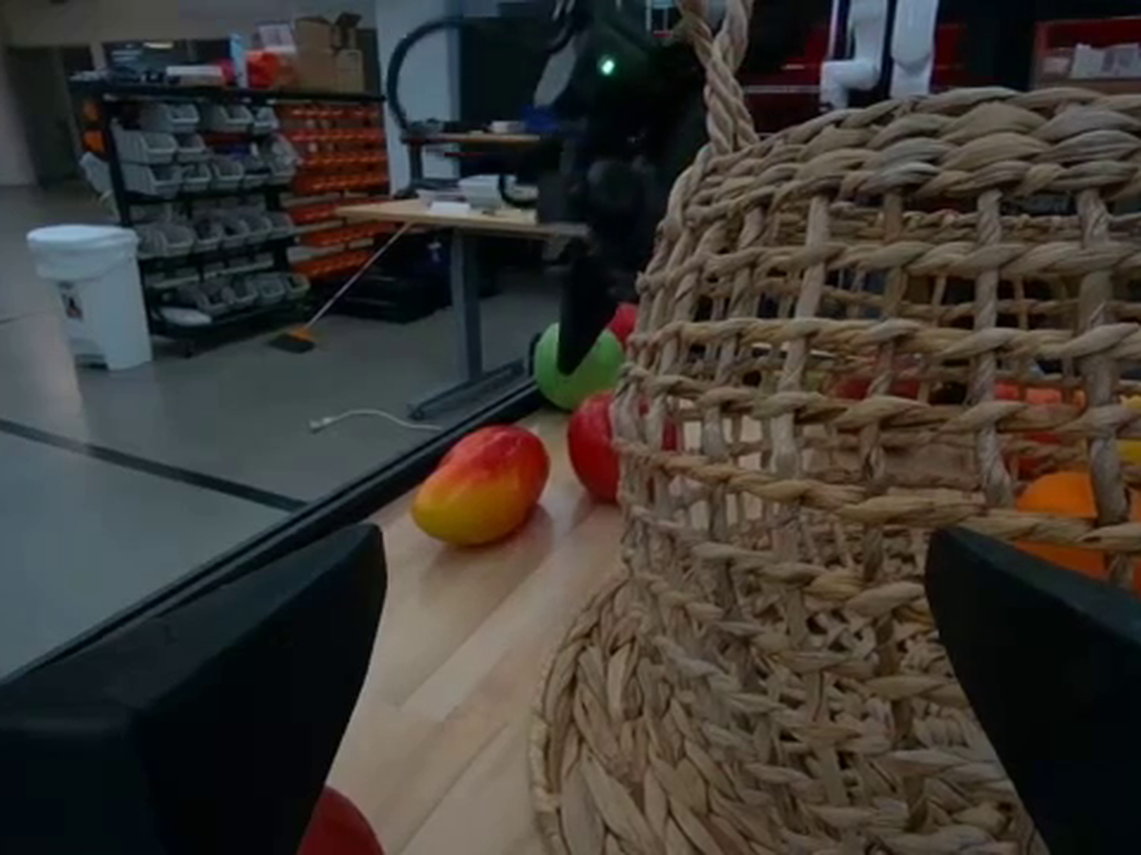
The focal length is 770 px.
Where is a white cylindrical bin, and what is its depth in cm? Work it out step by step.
Location: (86, 252)
Opposite edges: (81, 227), (99, 361)
Size in the image = √((99 - 81)² + (361 - 227)²) = 135 px
Real size ≈ 51.4 cm
Depth = focal length × real size / size in the image = 770 × 51.4 / 135 = 293.2 cm
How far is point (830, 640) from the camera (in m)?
0.176
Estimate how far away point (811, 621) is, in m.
0.178
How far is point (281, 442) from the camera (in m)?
2.533
